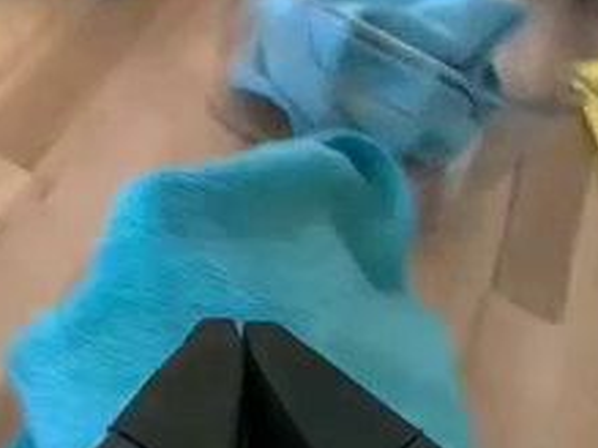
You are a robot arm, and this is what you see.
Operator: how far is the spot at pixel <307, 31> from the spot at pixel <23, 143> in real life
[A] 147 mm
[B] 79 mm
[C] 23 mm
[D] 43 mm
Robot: [A] 147 mm
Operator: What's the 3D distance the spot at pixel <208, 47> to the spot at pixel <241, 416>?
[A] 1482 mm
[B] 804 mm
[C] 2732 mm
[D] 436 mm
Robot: [D] 436 mm
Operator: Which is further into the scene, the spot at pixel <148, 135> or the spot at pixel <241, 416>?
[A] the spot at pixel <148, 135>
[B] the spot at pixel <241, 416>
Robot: [A] the spot at pixel <148, 135>
